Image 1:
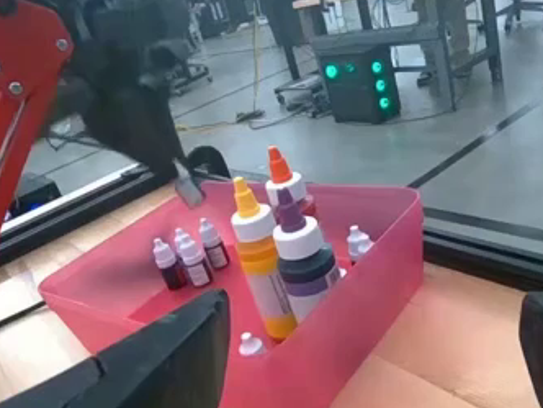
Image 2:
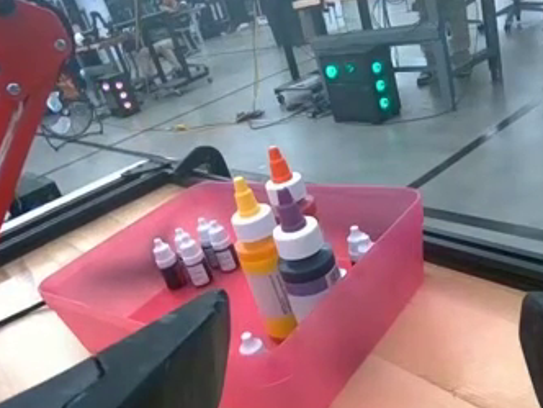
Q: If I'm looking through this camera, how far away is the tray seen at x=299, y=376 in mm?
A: 276 mm
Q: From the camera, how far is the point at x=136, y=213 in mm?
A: 728 mm
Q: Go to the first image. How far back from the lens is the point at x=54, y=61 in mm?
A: 276 mm
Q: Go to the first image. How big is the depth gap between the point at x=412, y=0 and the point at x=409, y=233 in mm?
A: 2598 mm
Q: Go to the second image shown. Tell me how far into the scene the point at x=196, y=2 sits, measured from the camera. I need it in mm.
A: 4053 mm
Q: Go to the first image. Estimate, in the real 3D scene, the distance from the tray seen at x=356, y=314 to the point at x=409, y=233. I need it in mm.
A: 74 mm
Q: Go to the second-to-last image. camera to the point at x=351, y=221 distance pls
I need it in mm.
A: 419 mm
